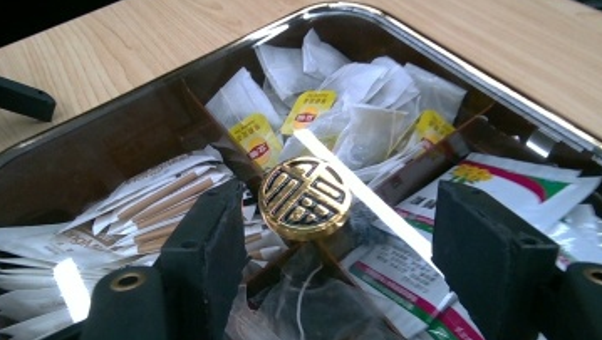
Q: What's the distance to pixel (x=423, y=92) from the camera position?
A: 8.2 inches.
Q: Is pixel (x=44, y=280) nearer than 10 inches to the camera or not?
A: Yes.
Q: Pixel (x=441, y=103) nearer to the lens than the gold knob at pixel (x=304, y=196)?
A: No.
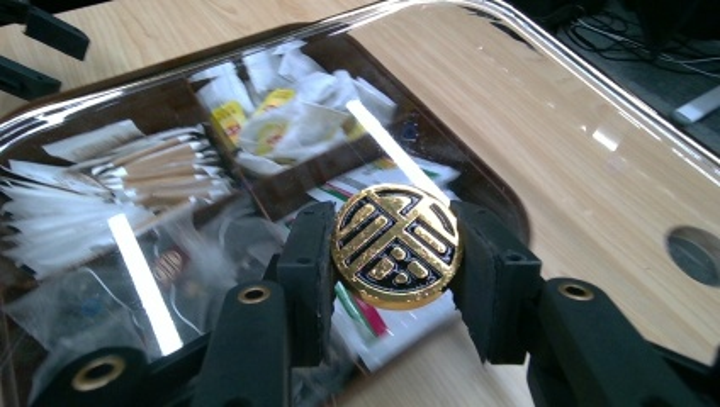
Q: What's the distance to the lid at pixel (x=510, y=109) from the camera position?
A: 13.7 inches.
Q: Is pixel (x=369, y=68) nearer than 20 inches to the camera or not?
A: Yes.
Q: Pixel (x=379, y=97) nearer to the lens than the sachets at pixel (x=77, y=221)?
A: No.
